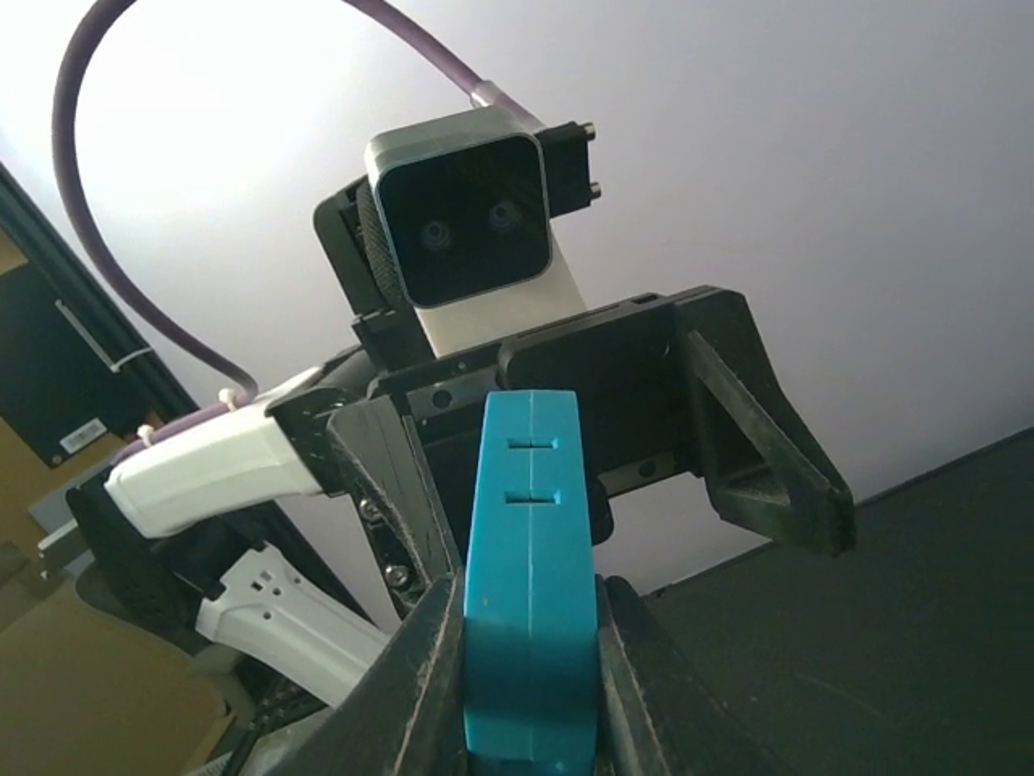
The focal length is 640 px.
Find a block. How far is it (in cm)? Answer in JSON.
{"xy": [525, 534], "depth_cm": 8.6}
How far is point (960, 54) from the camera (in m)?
0.55
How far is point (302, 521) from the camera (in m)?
0.78
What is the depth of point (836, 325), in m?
0.64
